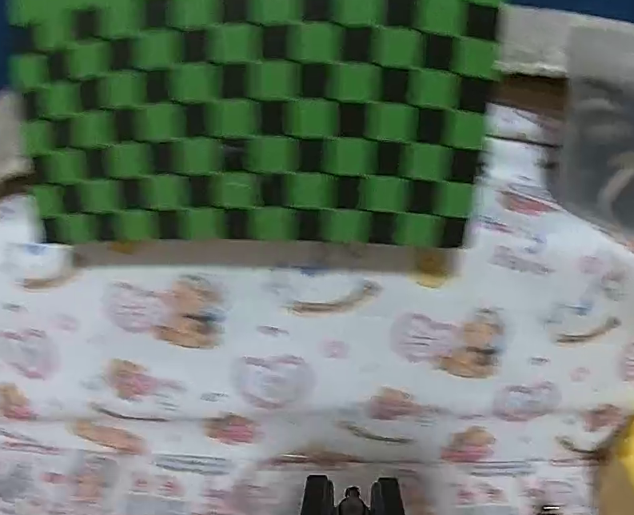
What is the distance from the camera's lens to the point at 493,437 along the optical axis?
0.815 ft

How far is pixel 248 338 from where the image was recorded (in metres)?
0.222

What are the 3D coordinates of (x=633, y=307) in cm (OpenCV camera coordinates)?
(16.3, 1.8, 21.6)

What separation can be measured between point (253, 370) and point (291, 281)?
0.163 feet

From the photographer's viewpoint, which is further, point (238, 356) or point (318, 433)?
point (318, 433)

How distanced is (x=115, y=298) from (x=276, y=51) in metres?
0.131

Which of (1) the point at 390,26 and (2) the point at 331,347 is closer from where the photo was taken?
(1) the point at 390,26

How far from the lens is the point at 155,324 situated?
219mm

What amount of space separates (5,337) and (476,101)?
246 millimetres

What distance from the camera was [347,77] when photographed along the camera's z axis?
0.157m

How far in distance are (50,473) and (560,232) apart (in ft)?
0.998

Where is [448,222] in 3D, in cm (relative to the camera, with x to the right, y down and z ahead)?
(4.9, -1.4, 17.8)

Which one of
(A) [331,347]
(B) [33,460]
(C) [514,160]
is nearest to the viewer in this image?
(A) [331,347]

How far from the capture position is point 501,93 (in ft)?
0.984

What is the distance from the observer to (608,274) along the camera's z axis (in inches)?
8.29

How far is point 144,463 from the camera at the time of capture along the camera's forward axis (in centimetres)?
24.8

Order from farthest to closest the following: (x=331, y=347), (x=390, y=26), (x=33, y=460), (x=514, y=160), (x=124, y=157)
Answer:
(x=514, y=160), (x=33, y=460), (x=331, y=347), (x=124, y=157), (x=390, y=26)

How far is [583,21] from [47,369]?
0.375m

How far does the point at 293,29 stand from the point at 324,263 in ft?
0.325

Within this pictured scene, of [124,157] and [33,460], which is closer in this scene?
[124,157]

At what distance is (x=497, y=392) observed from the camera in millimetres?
234

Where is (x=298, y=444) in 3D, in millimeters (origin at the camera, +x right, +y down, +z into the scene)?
(-11, 101, 254)

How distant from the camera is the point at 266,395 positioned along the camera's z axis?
0.233 m
